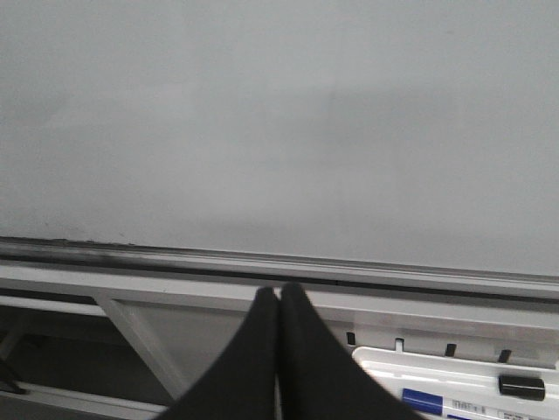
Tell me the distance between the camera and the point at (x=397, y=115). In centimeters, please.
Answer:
approximately 20.3 cm
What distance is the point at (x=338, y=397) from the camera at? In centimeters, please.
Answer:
approximately 6.6 cm
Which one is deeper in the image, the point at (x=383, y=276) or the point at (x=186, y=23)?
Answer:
the point at (x=383, y=276)
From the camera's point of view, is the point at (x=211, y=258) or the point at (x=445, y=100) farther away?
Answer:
the point at (x=211, y=258)
